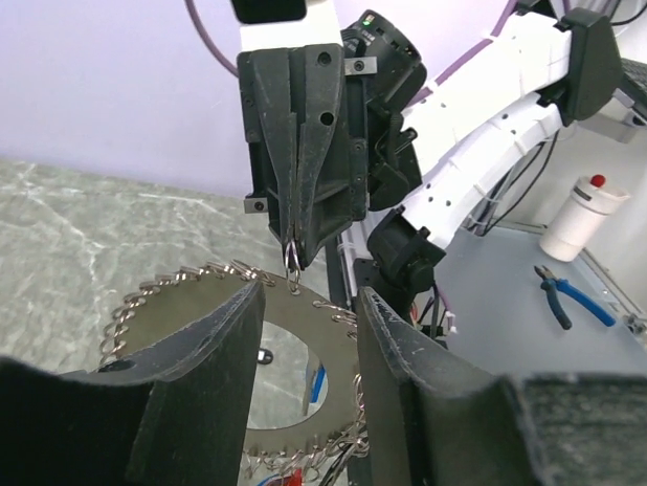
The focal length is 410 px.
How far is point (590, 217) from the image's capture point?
2.494ft

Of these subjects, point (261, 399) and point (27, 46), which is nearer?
point (261, 399)

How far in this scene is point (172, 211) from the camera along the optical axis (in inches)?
25.88

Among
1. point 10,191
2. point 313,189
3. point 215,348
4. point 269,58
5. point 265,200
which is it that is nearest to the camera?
point 215,348

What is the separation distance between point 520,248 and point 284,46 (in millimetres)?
740

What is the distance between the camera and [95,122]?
2.245ft

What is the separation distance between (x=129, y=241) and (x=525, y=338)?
0.598 meters

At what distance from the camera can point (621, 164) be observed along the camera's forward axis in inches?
36.21

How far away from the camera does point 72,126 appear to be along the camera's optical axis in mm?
686

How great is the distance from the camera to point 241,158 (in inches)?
29.15

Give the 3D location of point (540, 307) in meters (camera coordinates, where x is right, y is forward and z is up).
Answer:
(0.366, 0.684, -0.109)

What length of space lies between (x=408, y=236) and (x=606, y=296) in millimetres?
527

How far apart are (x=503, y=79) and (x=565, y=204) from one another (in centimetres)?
52.1

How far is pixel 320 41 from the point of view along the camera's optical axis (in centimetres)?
23.2

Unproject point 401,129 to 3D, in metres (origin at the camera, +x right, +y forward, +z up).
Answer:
(0.066, 0.347, 0.096)

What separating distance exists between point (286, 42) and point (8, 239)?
50.0 cm

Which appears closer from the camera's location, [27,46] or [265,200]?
[265,200]

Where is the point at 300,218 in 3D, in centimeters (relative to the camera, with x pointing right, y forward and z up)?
(-1.0, 18.7, 1.1)

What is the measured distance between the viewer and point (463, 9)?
0.655 metres

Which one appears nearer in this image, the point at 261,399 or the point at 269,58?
the point at 269,58

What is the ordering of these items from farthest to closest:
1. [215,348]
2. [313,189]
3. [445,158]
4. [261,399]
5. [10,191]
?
1. [10,191]
2. [445,158]
3. [261,399]
4. [313,189]
5. [215,348]

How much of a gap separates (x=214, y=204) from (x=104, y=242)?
18.9 centimetres

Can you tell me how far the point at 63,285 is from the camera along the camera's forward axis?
1.612 feet
